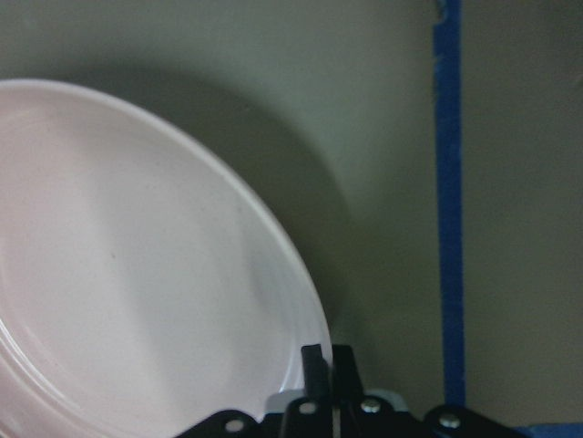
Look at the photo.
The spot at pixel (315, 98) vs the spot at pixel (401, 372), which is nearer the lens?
The spot at pixel (315, 98)
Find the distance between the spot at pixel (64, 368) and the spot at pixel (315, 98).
0.171 m
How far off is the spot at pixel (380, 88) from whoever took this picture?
0.167 m
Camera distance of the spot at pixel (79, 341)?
0.194 m
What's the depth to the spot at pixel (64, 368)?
0.201 m
